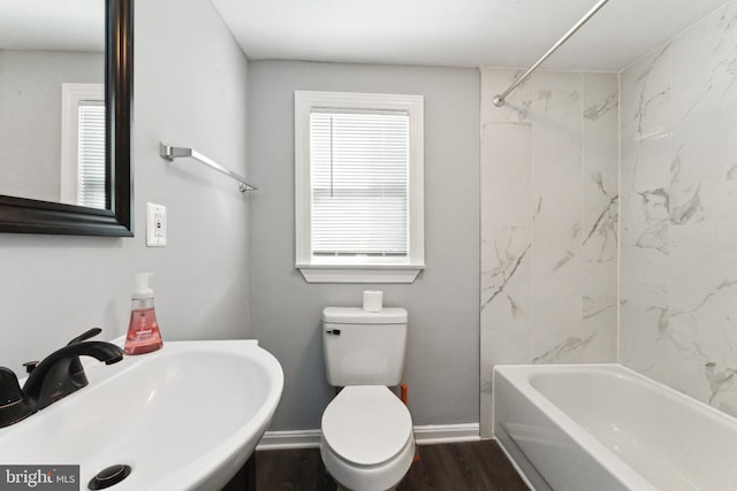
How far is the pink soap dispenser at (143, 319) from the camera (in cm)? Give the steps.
Endpoints: (136, 275), (150, 353)
Real size ≈ 19.7 cm
Apparent size = sqrt((150 - 136)^2 + (353 - 275)^2) = 79 px
Focal length ≈ 310 px
Depth = focal length * real size / apparent size = 310 * 19.7 / 79 = 77.3 cm
